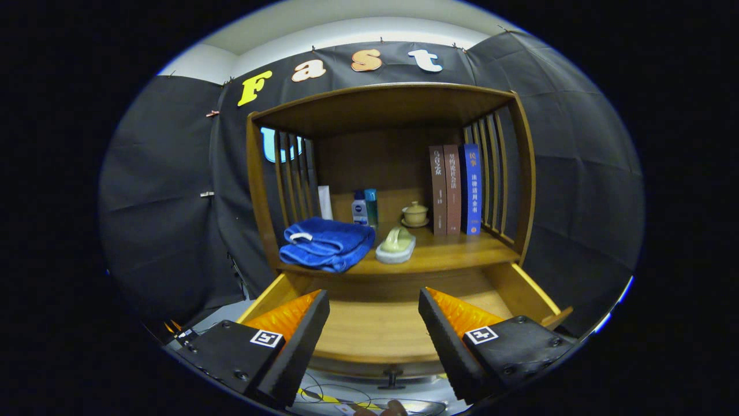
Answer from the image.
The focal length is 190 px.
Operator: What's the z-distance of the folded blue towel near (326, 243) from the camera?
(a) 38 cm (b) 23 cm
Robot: (a)
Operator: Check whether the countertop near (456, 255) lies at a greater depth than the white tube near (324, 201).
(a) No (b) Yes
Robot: (a)
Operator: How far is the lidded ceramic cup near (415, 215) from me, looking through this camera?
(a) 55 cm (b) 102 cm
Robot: (a)
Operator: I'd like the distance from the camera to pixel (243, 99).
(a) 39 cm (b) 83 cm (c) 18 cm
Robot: (b)
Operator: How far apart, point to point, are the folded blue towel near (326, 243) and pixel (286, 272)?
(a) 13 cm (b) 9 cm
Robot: (a)
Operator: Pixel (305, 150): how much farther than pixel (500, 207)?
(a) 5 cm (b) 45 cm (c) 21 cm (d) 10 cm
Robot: (c)
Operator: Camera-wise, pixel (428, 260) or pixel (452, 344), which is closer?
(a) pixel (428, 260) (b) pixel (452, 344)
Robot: (b)
